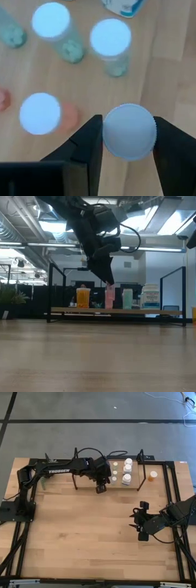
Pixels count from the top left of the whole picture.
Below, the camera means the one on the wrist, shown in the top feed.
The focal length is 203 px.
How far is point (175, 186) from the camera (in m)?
0.074
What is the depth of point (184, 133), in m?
0.081
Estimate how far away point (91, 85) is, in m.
0.188
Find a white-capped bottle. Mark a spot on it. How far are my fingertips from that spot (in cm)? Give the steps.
Where the fingertips would meet: at (130, 126), depth ≈ 11.0 cm
White-capped bottle: at (128, 131), depth ≈ 9.2 cm
Forward = object depth - fingertip depth = 9.2 - 11.0 = -1.8 cm
Right of the fingertips ≈ -0.3 cm
Down from the fingertips ≈ -0.1 cm
Total distance = √(forward² + right² + down²) = √((-1.8)² + (-0.3)² + (-0.1)²) = 1.8 cm
